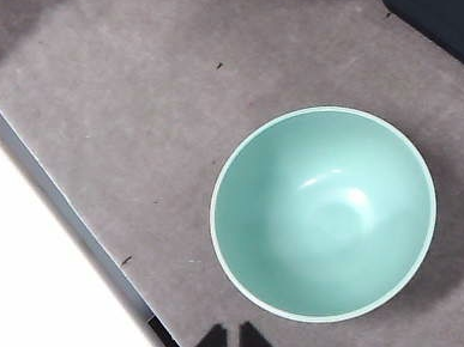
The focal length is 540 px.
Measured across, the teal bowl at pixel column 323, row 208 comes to 11.9 cm.
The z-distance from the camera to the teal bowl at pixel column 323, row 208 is 34.0 cm.
